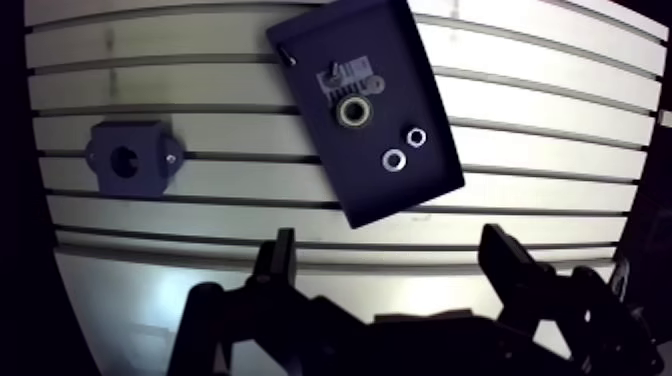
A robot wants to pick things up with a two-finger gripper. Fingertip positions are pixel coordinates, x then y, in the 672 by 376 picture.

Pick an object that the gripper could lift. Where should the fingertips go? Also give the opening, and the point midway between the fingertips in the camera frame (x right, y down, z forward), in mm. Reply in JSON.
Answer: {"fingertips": [[328, 125], [377, 94]], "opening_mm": 55, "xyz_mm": [30, -77, 357]}

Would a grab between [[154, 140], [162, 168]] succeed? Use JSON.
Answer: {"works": false, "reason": "too_narrow"}

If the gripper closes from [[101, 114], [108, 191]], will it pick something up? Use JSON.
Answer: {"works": true}

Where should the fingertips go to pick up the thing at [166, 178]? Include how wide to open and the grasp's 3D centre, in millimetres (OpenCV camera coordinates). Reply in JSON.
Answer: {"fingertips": [[149, 114], [167, 193]], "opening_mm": 88, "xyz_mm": [-170, -39, 373]}

